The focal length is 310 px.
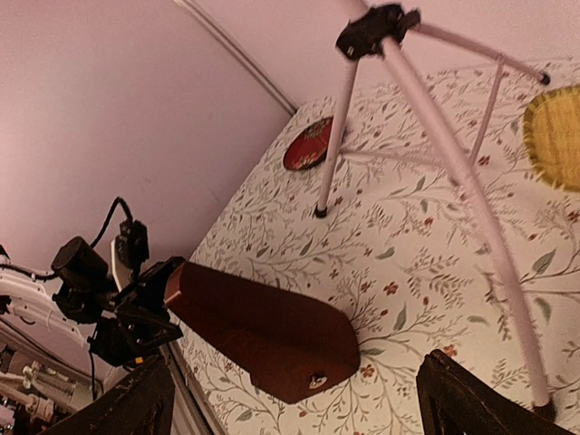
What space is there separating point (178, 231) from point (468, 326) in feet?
2.421

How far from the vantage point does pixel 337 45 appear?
0.219 m

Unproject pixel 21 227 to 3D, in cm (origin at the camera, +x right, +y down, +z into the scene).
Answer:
(-67.6, 3.1, 56.7)

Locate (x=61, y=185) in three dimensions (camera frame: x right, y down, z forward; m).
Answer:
(-0.570, -0.075, 0.617)

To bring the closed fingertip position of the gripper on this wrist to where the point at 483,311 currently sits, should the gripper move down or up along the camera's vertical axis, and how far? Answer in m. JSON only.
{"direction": "down", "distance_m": 0.037}

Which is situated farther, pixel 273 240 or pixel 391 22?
pixel 273 240

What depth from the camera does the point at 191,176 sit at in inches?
31.73

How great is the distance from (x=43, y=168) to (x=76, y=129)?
0.425ft

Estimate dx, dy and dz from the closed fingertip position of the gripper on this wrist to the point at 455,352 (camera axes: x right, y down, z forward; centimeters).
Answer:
(14.8, 7.3, 14.3)

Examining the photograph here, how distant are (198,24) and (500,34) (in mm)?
752

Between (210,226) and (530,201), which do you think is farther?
(210,226)

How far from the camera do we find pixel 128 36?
2.102 ft

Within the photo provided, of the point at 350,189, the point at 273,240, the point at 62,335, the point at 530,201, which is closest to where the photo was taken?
the point at 530,201

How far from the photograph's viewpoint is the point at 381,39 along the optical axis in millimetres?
179

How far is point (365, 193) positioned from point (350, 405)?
0.982 ft

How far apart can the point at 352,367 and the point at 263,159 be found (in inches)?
25.03

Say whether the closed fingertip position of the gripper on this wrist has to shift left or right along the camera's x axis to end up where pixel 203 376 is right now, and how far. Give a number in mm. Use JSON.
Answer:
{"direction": "left", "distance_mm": 146}

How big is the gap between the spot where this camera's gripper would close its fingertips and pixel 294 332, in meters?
0.182

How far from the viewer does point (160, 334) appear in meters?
0.299

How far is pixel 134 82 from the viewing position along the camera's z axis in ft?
2.224

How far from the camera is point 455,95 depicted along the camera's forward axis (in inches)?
17.27

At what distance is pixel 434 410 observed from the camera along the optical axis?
0.258 feet

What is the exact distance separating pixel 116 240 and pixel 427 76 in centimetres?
59.6

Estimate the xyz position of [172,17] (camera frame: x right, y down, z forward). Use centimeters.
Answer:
(-32.9, -54.9, 69.3)

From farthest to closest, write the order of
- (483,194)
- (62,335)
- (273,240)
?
(62,335)
(273,240)
(483,194)

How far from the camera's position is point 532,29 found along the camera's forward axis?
1.010 feet

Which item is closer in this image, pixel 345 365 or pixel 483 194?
pixel 483 194
